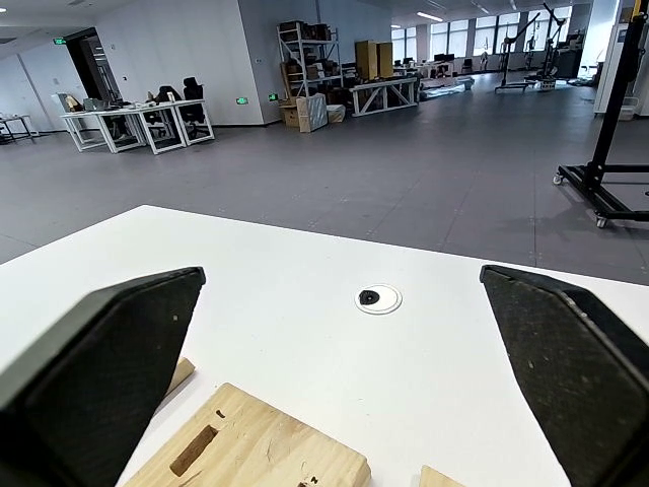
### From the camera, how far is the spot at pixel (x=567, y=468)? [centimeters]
Approximately 6.3cm

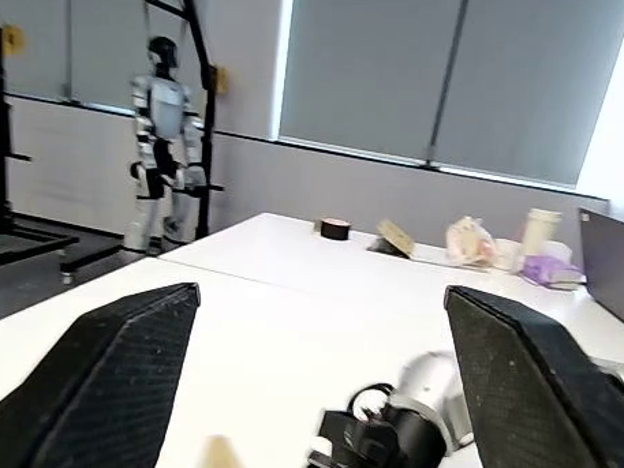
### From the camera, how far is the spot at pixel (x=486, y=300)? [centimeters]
Approximately 8.0cm

